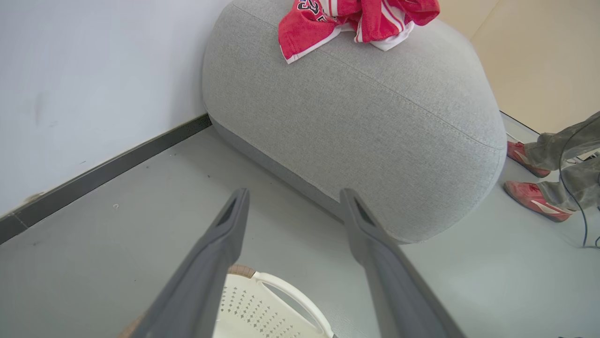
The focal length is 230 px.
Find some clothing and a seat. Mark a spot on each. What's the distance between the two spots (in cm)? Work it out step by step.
Clothing: pixel (356, 14), depth: about 32.9 cm
Seat: pixel (365, 122), depth: about 33.6 cm
Offset in the image plane: about 15.8 cm
Depth offset = 33.6 - 32.9 = 0.7 cm
Total distance = sqrt(offset in the image plane^2 + depth offset^2) = sqrt(15.8^2 + 0.7^2) = 15.8 cm
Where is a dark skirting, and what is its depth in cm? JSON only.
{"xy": [117, 164], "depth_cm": 43.3}
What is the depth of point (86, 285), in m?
0.32
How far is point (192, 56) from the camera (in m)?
0.45
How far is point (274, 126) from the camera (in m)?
0.41
